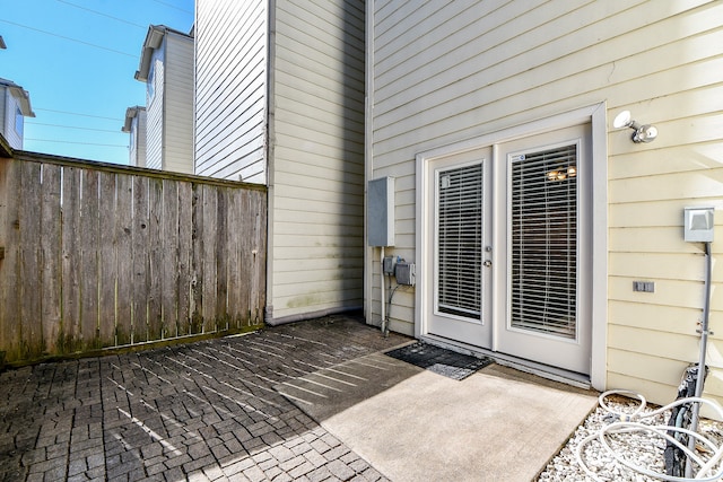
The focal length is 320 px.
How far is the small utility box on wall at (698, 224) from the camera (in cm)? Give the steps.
Opposite edges: (698, 207), (698, 242)
True size ≈ 21.5 cm
Apparent size = 242 - 207 = 35 px
Depth = focal length · true size / apparent size = 320 · 21.5 / 35 = 196.6 cm
